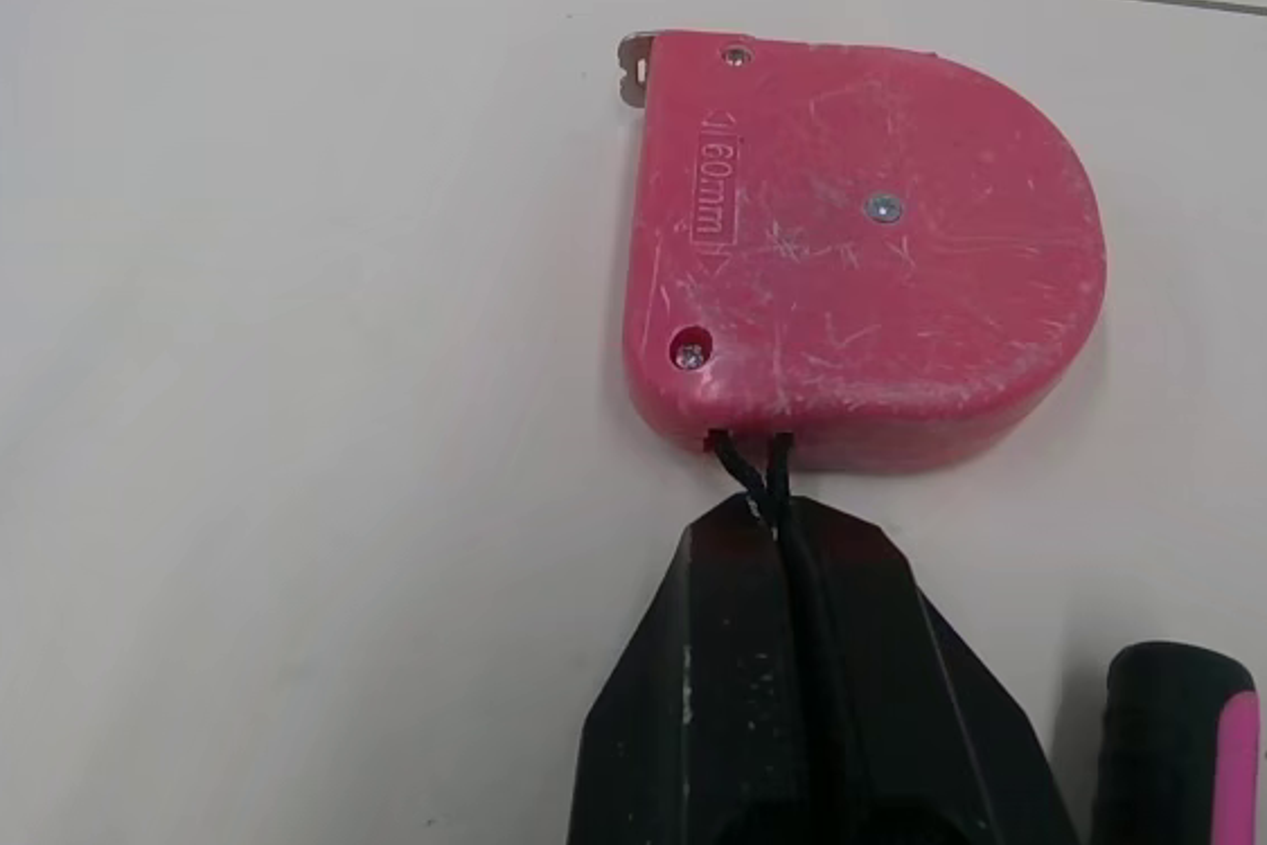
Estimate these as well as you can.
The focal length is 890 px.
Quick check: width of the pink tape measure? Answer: 5.7 cm
